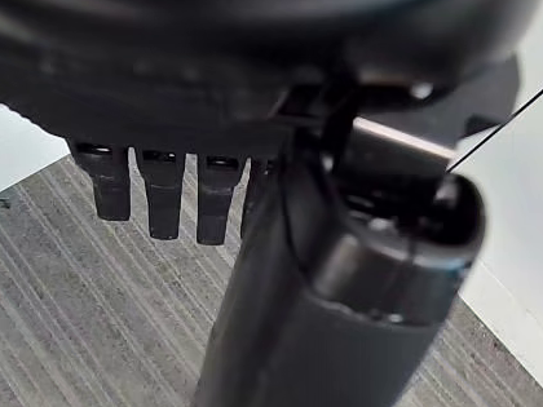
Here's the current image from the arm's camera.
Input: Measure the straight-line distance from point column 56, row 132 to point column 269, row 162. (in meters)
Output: 0.04 m
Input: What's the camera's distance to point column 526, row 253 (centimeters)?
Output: 56 cm
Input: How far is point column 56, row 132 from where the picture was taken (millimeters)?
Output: 73 mm
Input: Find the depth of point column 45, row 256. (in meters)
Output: 0.61 m
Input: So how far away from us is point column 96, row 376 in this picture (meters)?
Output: 0.55 m
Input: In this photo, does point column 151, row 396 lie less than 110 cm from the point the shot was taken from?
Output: yes
